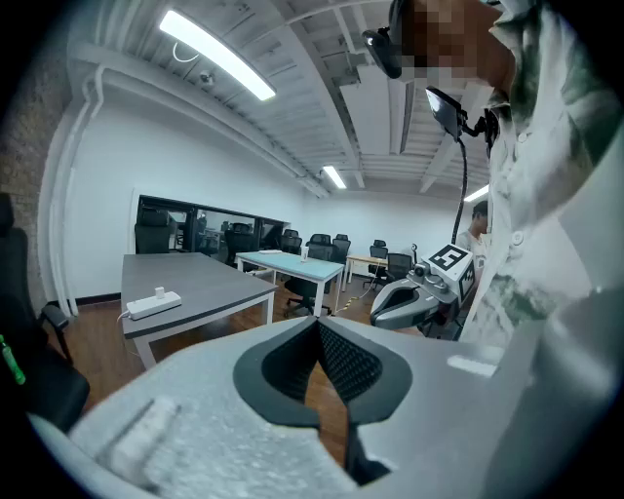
How much more distant from the viewpoint is point (417, 149) than point (360, 130) (meters)?
Answer: 0.39 metres.
How much more distant from the viewpoint is point (407, 127) than the grey table near (210, 293) (meters)?
Answer: 0.69 metres.
How much more distant from the viewpoint is point (359, 175) than point (360, 152) (meters)?
Answer: 0.49 metres.
Find the depth of point (199, 220). Report lengths in meters.
Answer: 1.91 metres.
camera to point (341, 130) distance pls
Report lengths in meters.
Answer: 1.57 metres.
How far is point (341, 130) away from the grey table near (210, 293) (meters)?
Answer: 2.15 metres.
How far is point (199, 220) away from point (407, 127) (meters)?
Answer: 3.14 metres.
